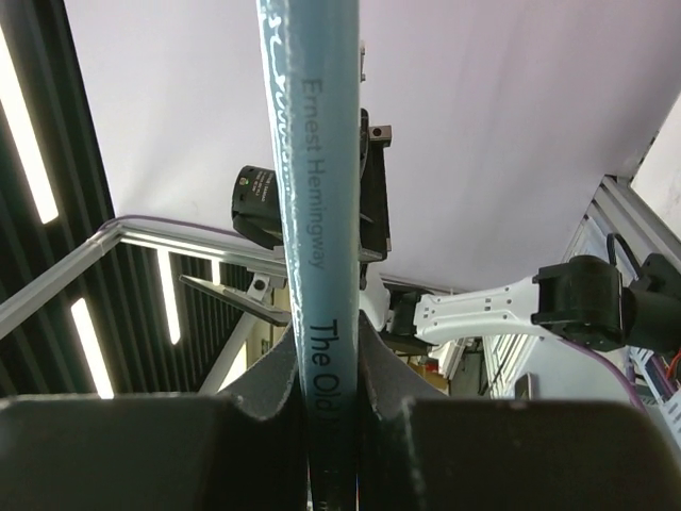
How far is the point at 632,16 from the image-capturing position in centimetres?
54.5

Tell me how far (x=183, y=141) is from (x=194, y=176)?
0.071 meters

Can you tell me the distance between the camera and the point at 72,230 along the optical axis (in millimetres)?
2338

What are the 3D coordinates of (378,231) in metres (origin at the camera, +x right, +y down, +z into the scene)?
(0.027, -0.017, 0.280)

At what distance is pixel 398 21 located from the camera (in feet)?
1.972

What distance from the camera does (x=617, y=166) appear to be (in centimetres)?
66.0

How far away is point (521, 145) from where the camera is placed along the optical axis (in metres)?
0.668

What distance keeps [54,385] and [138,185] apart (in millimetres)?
2340

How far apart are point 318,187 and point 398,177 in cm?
69.6

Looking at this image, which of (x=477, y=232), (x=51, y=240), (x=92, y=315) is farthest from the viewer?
(x=92, y=315)

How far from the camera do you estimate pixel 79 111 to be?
2183mm

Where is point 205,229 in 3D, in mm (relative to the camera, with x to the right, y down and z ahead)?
(-283, -58, 888)

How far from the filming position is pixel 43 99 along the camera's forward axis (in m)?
1.969

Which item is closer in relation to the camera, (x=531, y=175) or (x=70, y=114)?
(x=531, y=175)

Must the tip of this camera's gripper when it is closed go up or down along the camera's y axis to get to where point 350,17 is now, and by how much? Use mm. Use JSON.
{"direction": "up", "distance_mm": 52}

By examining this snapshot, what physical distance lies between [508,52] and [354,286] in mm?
647

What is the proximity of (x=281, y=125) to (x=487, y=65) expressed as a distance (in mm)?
652

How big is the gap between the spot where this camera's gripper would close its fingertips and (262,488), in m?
0.093

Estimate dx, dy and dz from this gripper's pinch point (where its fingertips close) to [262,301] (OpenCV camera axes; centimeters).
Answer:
(-15.8, 7.4, 72.3)

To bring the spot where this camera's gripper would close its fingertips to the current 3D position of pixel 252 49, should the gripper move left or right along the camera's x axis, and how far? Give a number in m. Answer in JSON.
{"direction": "left", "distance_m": 0.135}

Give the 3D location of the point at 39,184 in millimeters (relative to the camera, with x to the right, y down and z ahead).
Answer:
(-1492, -358, 2055)

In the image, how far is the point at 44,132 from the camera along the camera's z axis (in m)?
2.014

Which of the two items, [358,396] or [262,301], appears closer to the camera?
[358,396]

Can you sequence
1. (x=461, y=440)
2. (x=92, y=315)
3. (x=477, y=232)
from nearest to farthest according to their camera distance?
(x=461, y=440), (x=477, y=232), (x=92, y=315)

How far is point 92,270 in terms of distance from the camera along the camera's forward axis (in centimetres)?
262.3

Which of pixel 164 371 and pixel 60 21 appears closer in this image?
pixel 60 21

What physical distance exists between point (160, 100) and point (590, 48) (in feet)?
2.269
